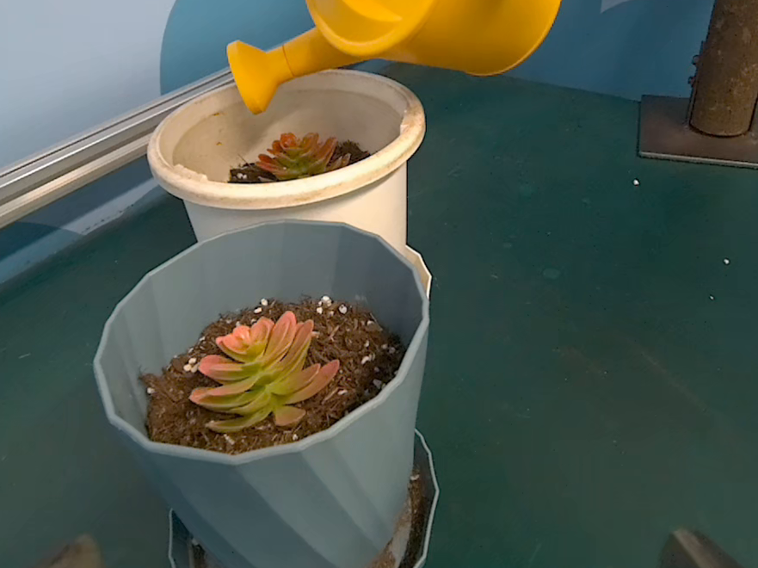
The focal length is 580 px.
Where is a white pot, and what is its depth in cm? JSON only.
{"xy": [338, 102], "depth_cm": 40.0}
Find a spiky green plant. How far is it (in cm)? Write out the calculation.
Position in the image: (269, 379)
Endpoints: (233, 331), (292, 424)
Apparent span = sqrt((292 - 233)^2 + (424 - 331)^2) = 110 px
True span ≈ 4.6 cm
Distance from the camera = focal length * true span / apparent span = 580 * 4.6 / 110 = 24.3 cm
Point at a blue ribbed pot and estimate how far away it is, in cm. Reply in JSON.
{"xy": [292, 511], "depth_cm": 20.1}
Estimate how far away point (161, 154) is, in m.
0.320
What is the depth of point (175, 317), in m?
0.276
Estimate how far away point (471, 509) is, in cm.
30.1
